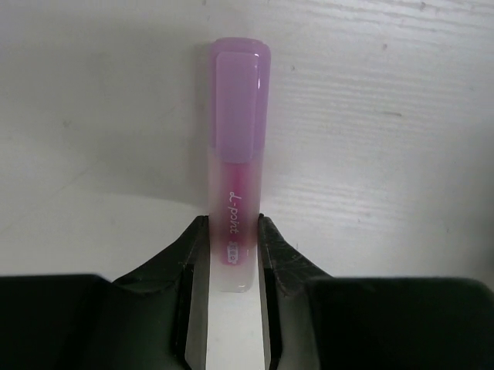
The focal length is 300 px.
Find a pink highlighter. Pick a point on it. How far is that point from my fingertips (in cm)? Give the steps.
Where the fingertips would meet: pixel (237, 222), depth ≈ 14.9 cm
Pink highlighter: pixel (241, 61), depth ≈ 10.4 cm
Forward = object depth - fingertip depth = 10.4 - 14.9 = -4.5 cm
Right of the fingertips ≈ 0.3 cm
Down from the fingertips ≈ -6.1 cm
Total distance = sqrt(forward^2 + right^2 + down^2) = sqrt((-4.5)^2 + 0.3^2 + (-6.1)^2) = 7.6 cm
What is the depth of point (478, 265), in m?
0.18
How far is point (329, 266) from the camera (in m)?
0.18
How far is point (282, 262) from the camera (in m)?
0.09
